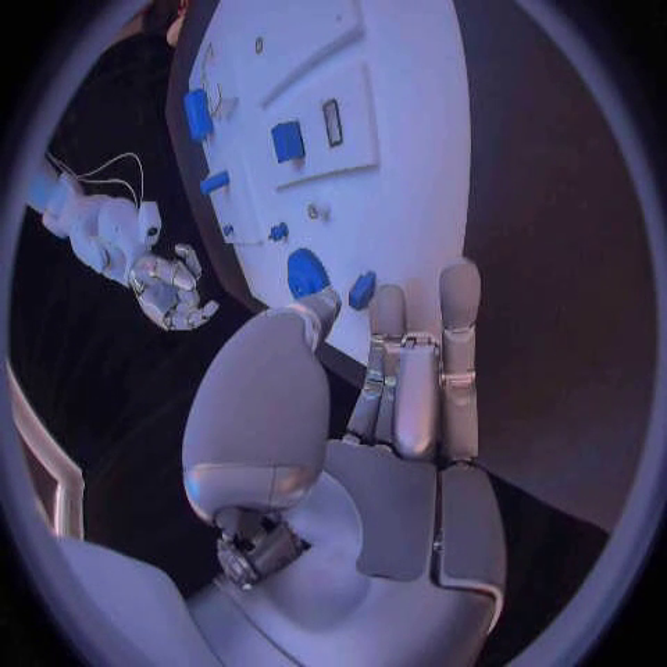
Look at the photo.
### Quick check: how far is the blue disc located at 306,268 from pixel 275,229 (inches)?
2.0 inches

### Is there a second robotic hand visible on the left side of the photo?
Yes, another robotic hand is visible on the left.

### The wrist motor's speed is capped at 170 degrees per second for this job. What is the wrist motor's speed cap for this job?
The wrist motor's speed cap is 170 degrees per second.

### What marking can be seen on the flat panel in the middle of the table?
It has a small rectangle with a dark outline.

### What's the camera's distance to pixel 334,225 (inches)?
5.9 inches

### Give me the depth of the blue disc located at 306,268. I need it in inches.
7.4 inches

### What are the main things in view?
A large metallic robot hand, a second robot arm with a hand, and a pale table holding several small parts are in view.

